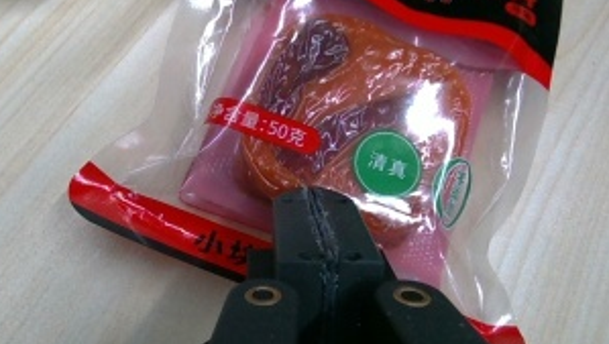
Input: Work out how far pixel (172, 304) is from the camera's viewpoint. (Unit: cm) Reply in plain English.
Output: The distance between the lens and pixel (172, 304) is 11.3cm.
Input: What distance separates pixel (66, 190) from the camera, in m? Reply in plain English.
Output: In camera coordinates, pixel (66, 190) has a depth of 0.118m.
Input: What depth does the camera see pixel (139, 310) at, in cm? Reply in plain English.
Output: Seen from the camera, pixel (139, 310) lies at a depth of 11.0cm.
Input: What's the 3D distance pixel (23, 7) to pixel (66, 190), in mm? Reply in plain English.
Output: The estimated distance from pixel (66, 190) to pixel (23, 7) is 64mm.
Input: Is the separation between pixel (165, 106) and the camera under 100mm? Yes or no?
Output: no
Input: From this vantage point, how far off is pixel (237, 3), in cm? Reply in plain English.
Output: Pixel (237, 3) has a depth from the camera of 14.4cm.
